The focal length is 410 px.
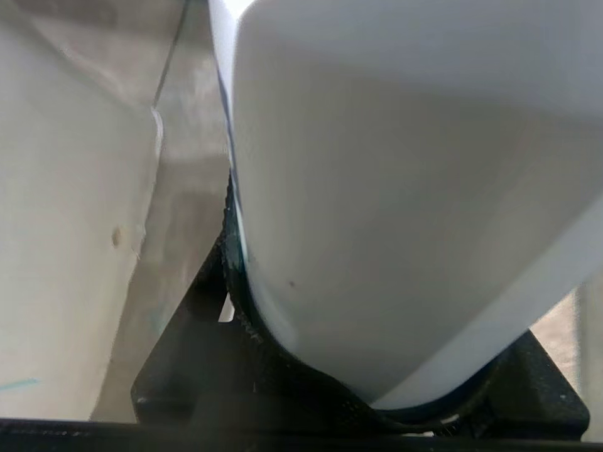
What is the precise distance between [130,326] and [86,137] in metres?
0.161

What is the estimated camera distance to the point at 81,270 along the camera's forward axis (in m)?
0.284

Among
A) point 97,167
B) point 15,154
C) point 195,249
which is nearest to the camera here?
point 15,154

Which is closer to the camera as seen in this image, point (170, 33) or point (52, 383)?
point (52, 383)

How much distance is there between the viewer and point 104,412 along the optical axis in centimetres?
32.0

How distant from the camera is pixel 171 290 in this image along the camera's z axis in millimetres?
356

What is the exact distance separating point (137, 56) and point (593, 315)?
489 millimetres

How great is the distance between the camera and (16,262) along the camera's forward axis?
0.226 m

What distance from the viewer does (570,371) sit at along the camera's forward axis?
30.6 cm

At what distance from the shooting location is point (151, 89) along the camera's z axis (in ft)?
1.357

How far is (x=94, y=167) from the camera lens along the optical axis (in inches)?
11.36

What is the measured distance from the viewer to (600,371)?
30.6cm

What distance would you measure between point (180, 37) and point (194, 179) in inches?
6.58

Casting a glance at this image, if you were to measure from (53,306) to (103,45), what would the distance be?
299 millimetres

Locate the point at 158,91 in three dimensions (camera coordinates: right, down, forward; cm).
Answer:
(-14.7, -13.9, 41.4)

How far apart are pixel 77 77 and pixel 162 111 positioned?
0.145m

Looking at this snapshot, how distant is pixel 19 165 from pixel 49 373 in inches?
5.42

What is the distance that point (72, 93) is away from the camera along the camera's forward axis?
25.8 cm

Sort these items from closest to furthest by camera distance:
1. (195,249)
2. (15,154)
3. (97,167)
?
1. (15,154)
2. (97,167)
3. (195,249)

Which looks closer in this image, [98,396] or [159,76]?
[98,396]

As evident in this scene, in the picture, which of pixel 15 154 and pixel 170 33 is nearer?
pixel 15 154

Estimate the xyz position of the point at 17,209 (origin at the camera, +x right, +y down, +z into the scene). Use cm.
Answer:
(-15.8, -0.9, 22.2)

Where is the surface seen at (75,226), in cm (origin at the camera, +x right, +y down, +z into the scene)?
(-15.4, 0.1, 27.3)
